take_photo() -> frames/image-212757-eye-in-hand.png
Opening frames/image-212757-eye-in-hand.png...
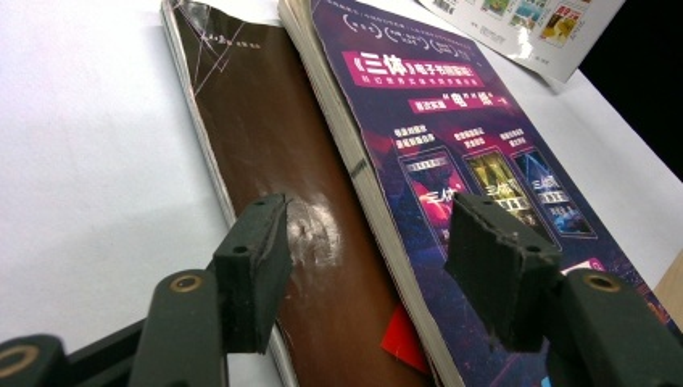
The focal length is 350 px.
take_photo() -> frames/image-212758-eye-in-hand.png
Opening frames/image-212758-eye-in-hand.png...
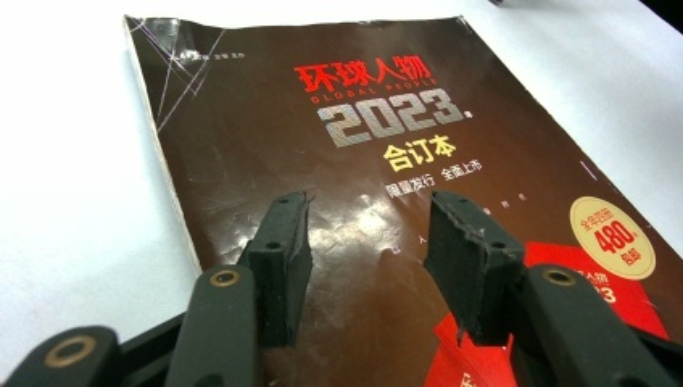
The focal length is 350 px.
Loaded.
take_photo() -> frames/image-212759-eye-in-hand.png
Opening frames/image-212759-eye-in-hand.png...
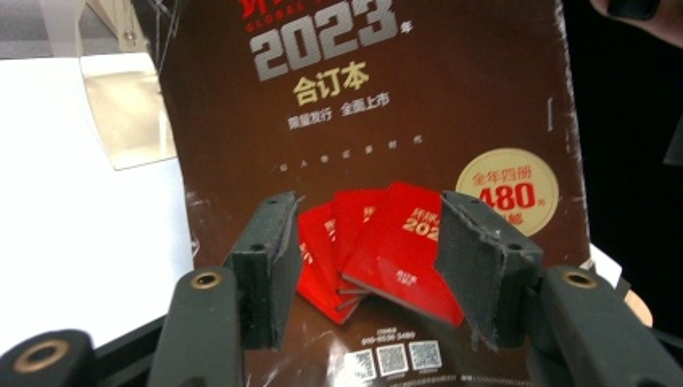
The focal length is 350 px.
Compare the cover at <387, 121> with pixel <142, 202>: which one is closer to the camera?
The cover at <387, 121>

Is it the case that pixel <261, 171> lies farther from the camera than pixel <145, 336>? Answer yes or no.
Yes

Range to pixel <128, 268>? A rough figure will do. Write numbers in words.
Twenty-one centimetres

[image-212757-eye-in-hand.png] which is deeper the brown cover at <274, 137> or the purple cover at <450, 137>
The purple cover

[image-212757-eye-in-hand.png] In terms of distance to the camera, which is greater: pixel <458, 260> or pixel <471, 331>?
Pixel <471, 331>

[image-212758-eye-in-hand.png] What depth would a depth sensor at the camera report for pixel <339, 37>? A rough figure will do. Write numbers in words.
Nineteen centimetres

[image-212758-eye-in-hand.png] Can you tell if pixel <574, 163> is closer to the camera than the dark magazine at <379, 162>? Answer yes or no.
No

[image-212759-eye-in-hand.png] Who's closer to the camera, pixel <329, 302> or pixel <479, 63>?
Pixel <479, 63>

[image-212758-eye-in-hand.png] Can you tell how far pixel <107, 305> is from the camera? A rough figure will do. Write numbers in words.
Ten centimetres

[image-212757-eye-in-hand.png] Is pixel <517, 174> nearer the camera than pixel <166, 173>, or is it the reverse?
Pixel <166, 173>

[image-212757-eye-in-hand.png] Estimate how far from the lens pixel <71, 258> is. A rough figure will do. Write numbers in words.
Eleven centimetres

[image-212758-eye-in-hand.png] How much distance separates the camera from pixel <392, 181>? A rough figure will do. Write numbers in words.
Fifteen centimetres

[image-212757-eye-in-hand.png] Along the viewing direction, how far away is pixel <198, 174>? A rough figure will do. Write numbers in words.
Fourteen centimetres

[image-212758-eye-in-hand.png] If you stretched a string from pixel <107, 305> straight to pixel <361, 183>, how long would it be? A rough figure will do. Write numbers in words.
Ten centimetres

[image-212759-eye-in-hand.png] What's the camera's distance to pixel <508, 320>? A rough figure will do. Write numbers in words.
Seven centimetres

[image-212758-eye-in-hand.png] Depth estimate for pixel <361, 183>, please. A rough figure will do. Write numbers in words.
Fifteen centimetres

